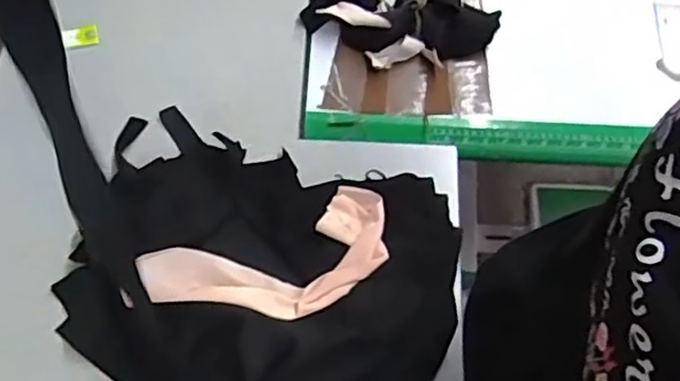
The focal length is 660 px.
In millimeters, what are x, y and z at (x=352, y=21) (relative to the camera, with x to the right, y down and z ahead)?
(16, -224, 871)

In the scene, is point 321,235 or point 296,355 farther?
point 321,235

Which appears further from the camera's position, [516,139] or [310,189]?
[516,139]

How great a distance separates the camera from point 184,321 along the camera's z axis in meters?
0.611

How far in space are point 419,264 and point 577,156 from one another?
1.134ft

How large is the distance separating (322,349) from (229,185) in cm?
24.1

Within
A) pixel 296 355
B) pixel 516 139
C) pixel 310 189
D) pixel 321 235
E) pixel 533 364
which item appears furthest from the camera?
pixel 516 139

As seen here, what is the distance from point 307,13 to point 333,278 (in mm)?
414

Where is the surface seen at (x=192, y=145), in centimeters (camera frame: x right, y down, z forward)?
(-18.0, -5.5, 80.2)

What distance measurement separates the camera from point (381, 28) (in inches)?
34.21

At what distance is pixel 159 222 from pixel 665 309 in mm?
530

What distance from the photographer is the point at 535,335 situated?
0.493 meters

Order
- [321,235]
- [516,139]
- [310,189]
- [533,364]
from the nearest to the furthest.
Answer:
1. [533,364]
2. [321,235]
3. [310,189]
4. [516,139]

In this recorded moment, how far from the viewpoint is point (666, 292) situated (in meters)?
0.282

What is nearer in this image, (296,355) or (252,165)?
(296,355)

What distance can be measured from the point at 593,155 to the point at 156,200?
1.813 feet

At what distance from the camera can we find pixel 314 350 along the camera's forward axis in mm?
575

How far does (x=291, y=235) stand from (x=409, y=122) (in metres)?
0.258

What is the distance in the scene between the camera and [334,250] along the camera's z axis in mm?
663

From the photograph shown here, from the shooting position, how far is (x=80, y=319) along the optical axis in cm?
72.6

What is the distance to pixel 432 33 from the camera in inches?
33.98

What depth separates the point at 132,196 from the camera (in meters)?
0.734

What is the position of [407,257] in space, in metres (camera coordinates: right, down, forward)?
(0.065, 0.065, 0.642)
